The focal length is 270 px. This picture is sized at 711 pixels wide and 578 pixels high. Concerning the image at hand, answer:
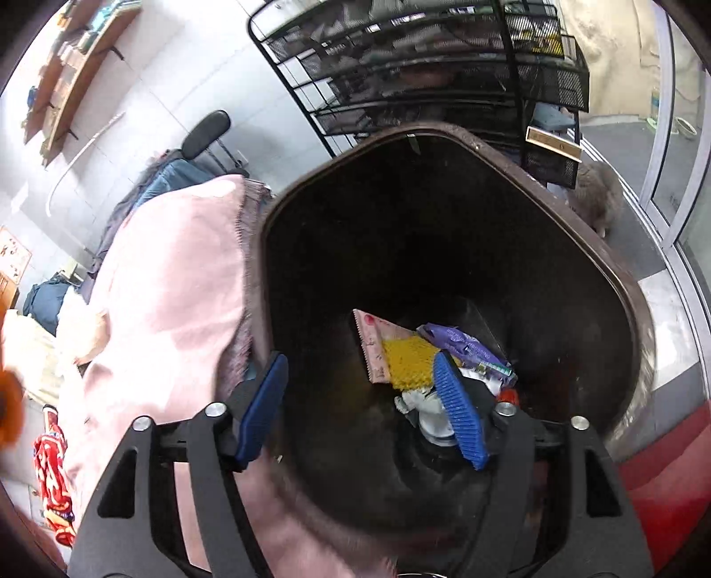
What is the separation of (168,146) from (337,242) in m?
1.390

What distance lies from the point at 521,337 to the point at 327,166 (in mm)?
278

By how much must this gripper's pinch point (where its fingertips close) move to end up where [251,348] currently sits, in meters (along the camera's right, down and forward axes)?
(-0.072, 0.003, 0.036)

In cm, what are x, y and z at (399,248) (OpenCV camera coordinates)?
(4.9, -4.8, 33.9)

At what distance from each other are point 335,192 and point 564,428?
10.37 inches

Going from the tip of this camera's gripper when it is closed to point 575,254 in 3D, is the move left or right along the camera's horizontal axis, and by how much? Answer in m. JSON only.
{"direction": "right", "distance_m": 0.119}

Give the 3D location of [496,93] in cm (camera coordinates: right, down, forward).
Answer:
(20.0, -28.6, 29.0)

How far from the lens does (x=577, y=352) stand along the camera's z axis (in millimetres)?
144

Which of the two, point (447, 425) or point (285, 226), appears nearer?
point (285, 226)

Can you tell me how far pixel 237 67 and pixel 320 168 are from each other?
3.444ft

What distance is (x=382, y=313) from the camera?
416 millimetres

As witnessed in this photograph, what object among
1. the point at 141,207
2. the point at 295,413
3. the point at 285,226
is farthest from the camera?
the point at 141,207

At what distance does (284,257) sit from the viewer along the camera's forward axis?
0.803ft

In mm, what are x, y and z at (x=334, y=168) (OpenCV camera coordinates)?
(-25, -115, 248)

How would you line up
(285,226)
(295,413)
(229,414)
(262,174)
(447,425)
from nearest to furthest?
1. (229,414)
2. (295,413)
3. (285,226)
4. (447,425)
5. (262,174)

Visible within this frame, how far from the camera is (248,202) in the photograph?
33.1 cm

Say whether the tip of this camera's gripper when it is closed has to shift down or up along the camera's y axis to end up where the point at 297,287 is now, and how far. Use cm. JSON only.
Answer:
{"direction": "up", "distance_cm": 3.6}

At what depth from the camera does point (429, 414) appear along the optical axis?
318 mm

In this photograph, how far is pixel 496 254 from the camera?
0.788ft

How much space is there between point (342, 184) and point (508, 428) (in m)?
0.251

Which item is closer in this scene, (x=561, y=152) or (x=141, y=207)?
(x=561, y=152)

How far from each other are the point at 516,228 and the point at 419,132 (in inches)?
4.96

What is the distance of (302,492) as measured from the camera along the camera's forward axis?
10.3 cm

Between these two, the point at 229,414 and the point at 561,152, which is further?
the point at 561,152

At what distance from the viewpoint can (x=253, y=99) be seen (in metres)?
0.909

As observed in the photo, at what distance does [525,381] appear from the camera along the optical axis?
27.6cm

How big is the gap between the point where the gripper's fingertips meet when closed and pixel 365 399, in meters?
0.174
